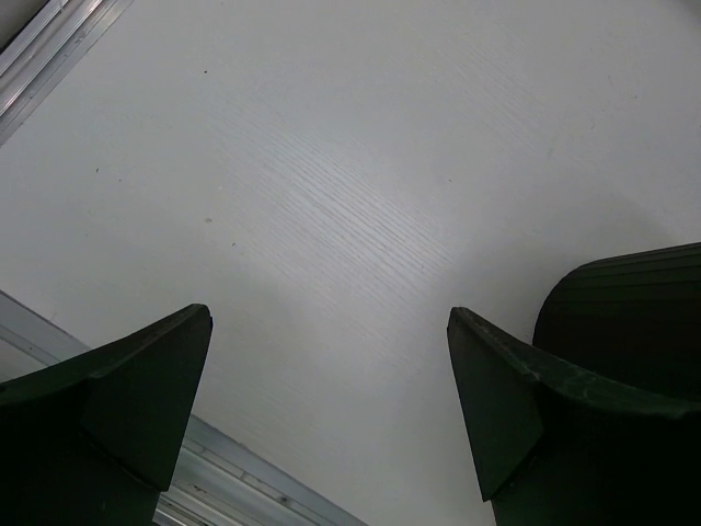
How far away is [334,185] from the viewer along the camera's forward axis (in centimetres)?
37.3

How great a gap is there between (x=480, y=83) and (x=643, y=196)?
20.9 centimetres

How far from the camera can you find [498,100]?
0.409 meters

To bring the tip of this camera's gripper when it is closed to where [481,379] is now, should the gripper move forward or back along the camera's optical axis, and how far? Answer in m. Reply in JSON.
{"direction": "back", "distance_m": 0.035}

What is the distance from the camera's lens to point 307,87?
0.372 meters

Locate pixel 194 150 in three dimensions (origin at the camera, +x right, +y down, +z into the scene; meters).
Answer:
(-0.121, -0.095, 0.351)

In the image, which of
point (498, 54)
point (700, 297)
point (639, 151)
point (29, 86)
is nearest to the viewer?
point (700, 297)

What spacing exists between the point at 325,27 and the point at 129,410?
374 mm

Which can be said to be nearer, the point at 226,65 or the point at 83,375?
the point at 83,375

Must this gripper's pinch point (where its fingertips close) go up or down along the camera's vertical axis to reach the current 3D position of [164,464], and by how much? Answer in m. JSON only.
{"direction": "down", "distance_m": 0.036}

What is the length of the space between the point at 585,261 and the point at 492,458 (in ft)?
1.235

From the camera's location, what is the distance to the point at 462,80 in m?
0.402

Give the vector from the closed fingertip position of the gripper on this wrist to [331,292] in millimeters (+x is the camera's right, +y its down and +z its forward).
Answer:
(-4, 4, 219)

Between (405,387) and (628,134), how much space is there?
1.134 feet

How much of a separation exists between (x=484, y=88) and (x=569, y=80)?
0.311 feet

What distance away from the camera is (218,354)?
1.138ft

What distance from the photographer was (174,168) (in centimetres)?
34.7

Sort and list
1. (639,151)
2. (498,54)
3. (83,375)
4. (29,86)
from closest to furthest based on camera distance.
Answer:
(83,375) < (29,86) < (498,54) < (639,151)

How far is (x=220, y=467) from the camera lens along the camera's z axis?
34.8 centimetres

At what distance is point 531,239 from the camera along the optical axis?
409 millimetres

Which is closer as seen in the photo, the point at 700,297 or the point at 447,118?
the point at 700,297

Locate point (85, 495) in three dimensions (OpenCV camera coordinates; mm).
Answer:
(-49, 43, 81)

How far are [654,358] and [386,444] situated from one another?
21.2cm

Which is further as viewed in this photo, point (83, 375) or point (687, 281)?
point (687, 281)

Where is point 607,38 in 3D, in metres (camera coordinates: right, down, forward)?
(0.272, -0.234, 0.436)

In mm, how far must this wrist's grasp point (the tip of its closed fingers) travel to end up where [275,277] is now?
216

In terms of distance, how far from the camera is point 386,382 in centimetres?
37.4
